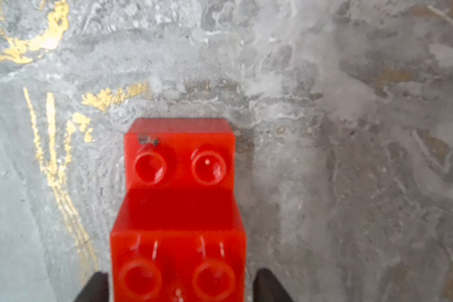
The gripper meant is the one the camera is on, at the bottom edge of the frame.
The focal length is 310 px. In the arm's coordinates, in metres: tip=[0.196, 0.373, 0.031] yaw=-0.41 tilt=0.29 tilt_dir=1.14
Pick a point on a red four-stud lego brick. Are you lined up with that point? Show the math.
Red four-stud lego brick: at (179, 241)
Spot straight below the gripper: (186, 289)
Error right in the picture ≈ -0.002 m
Error up in the picture ≈ 0.025 m
Picture right, in the arm's axes = (cos(yaw), sin(yaw)) = (cos(-0.41), sin(-0.41)) = (0.917, -0.399)
Picture up, in the arm's axes = (-sin(yaw), cos(yaw)) = (0.399, 0.917)
Move = error right · picture right + error up · picture up = -0.002 · (0.917, -0.399) + 0.025 · (0.399, 0.917) = (0.008, 0.024) m
Target = tip + move = (0.196, 0.373) + (0.008, 0.024) = (0.204, 0.397) m
Length of the move = √(0.008² + 0.024²) = 0.025 m
Lined up (within 0.02 m)? 0.025 ≥ 0.02, so no
